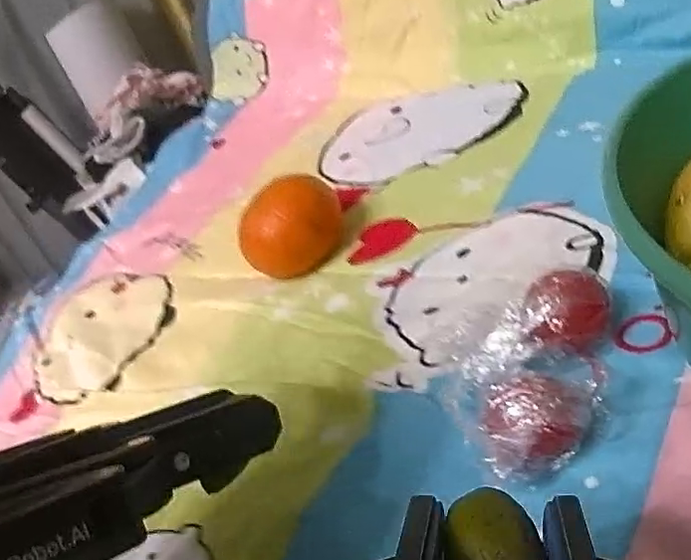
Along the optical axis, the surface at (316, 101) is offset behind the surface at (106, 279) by eleven centimetres.
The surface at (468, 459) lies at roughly twenty-one centimetres from the camera.
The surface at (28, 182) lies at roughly one hundred thirty-two centimetres from the camera.
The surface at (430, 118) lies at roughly forty-six centimetres from the camera.
